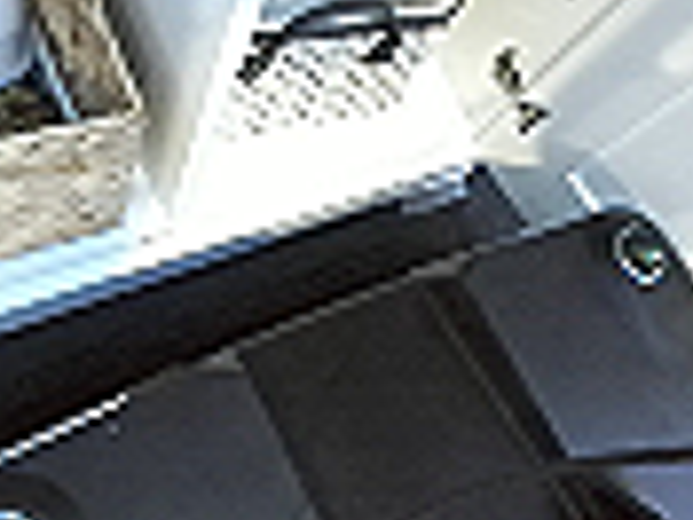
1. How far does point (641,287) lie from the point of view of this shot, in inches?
24.0 inches
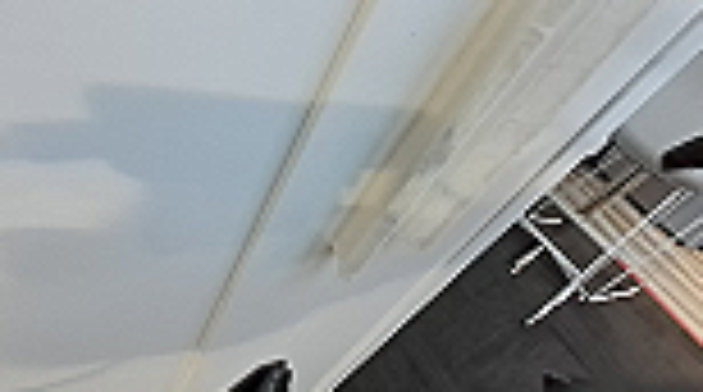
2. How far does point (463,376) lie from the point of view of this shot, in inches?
55.5 inches
